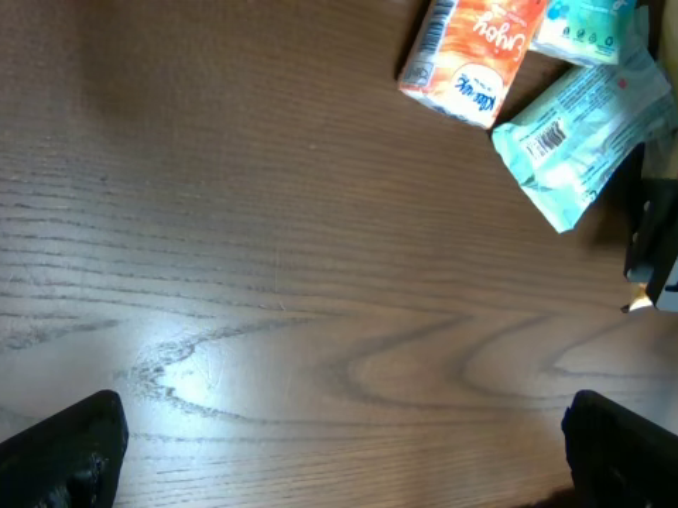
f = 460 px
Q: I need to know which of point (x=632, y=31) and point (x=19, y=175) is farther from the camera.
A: point (x=632, y=31)
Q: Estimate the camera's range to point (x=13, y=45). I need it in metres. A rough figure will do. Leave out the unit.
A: 0.18
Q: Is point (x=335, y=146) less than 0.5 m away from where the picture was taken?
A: Yep.
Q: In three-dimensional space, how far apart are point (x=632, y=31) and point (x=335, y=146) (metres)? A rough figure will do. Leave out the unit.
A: 0.19
